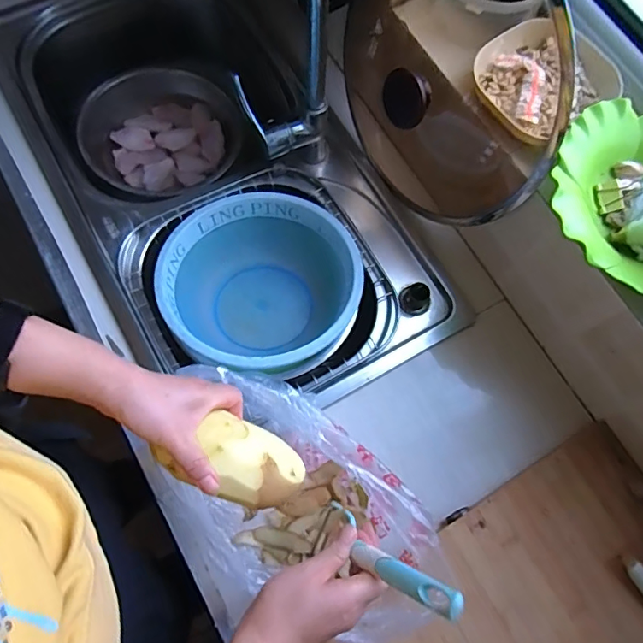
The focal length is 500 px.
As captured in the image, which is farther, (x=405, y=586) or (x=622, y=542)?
(x=622, y=542)

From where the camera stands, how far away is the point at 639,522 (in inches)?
22.78

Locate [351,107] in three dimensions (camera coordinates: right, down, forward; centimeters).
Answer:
(4.4, -31.5, 74.0)

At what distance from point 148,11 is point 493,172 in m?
0.634

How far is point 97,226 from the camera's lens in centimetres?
64.6

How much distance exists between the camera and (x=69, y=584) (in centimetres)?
31.3

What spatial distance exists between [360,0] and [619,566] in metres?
0.722

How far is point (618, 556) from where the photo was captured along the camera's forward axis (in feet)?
1.841

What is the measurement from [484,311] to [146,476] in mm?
468

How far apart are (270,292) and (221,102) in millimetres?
396

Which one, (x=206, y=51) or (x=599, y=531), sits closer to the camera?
(x=599, y=531)

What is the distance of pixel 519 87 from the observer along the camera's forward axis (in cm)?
54.3

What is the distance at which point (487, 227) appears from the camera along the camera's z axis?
23.91 inches

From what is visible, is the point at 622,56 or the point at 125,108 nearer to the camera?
the point at 622,56

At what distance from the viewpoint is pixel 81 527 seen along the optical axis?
0.337 meters

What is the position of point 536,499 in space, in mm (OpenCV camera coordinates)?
(245, 203, 569)

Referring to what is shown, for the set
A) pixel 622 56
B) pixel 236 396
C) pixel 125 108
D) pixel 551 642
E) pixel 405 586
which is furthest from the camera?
pixel 125 108

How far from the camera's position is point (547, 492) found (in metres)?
0.571

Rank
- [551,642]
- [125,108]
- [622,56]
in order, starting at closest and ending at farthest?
[551,642] → [622,56] → [125,108]

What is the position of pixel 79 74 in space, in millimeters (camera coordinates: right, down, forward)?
(-426, -434, 882)

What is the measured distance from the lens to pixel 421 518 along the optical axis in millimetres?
473

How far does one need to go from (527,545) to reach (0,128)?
0.869 metres

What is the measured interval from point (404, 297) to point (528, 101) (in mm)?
260
